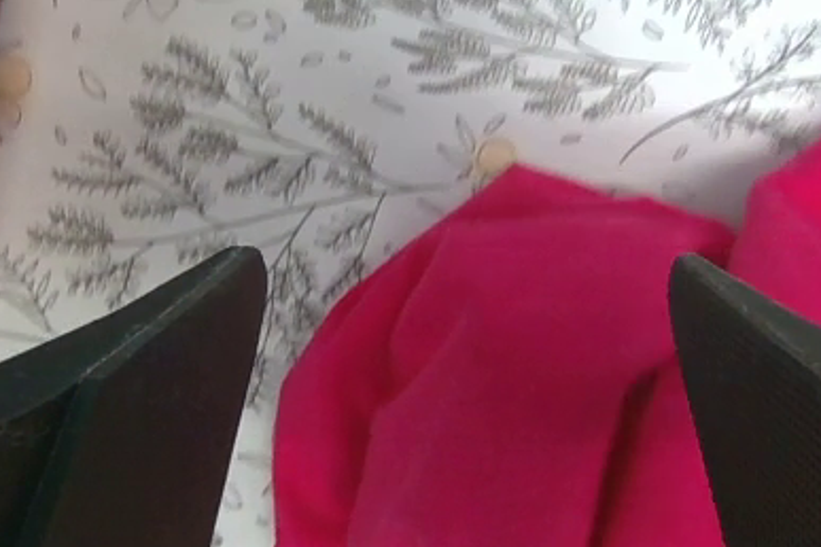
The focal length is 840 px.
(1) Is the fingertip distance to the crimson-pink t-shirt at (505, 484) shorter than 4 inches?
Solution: Yes.
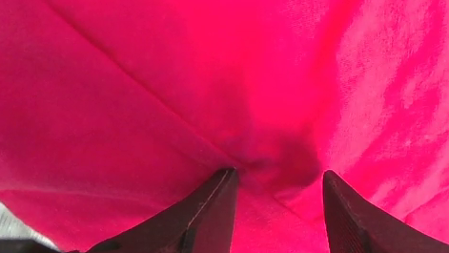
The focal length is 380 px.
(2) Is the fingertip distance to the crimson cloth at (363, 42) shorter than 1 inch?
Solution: No.
